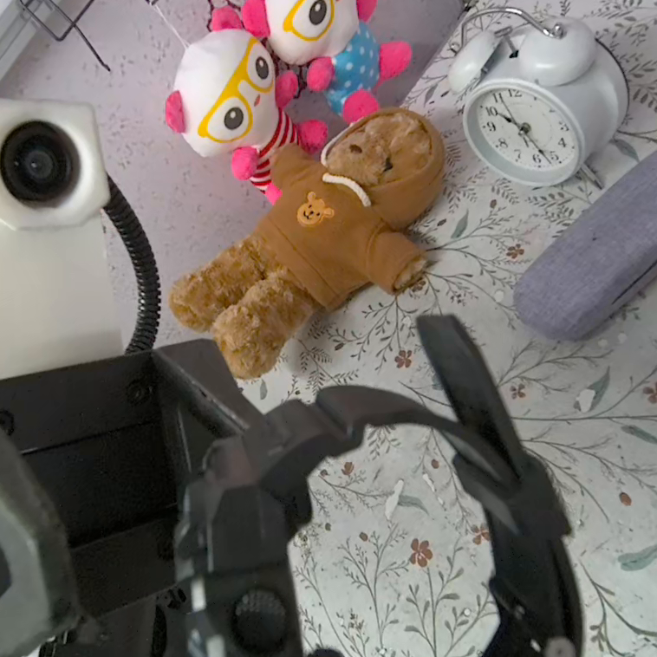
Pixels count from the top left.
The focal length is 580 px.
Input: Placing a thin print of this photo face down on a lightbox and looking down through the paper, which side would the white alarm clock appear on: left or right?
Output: Left.
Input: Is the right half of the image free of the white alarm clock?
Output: No.
